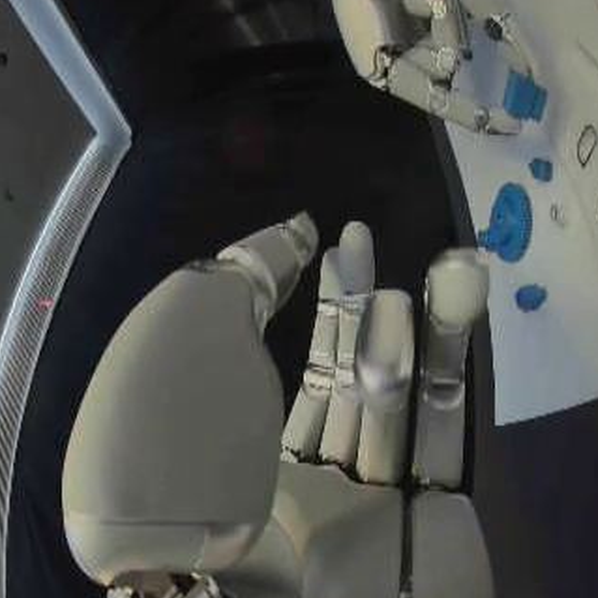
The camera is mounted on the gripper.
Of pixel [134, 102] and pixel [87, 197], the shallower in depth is pixel [87, 197].
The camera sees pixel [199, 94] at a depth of 138.4 centimetres.
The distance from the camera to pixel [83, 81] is 107.9 centimetres.
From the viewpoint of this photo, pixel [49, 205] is 96.9 centimetres away.
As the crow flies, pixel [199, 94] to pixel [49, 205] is 109.9 centimetres.
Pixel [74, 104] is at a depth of 106.1 centimetres.
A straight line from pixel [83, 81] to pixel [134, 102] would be 40.6 centimetres long.
